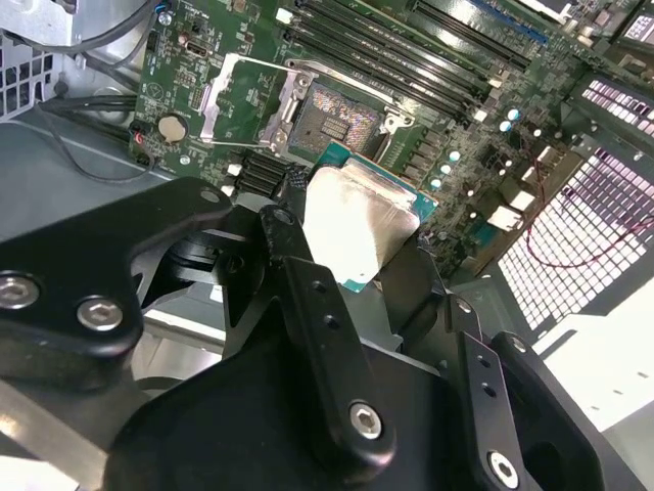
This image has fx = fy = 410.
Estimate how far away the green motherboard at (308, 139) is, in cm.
31.5
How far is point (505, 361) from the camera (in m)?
0.107
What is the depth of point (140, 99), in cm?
29.9
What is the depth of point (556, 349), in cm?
24.9
